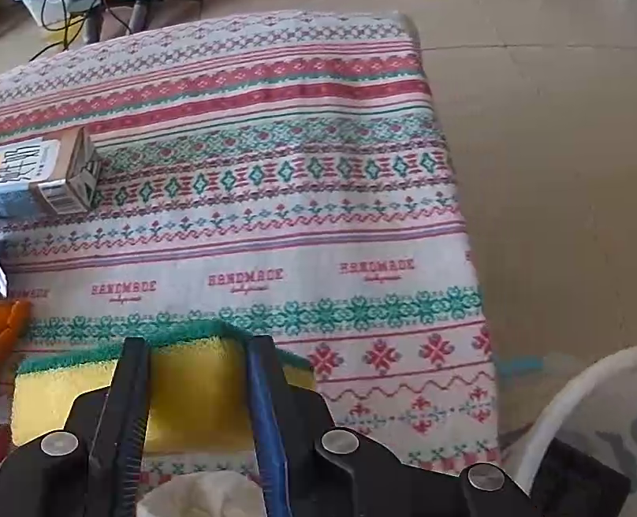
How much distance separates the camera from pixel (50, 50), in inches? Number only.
36.8
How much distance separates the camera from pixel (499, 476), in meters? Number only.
0.077
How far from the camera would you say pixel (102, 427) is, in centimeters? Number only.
8.1
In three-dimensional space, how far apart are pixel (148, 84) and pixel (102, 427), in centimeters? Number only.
32.2
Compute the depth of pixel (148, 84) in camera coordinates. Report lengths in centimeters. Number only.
34.1
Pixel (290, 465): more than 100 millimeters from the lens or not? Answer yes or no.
no
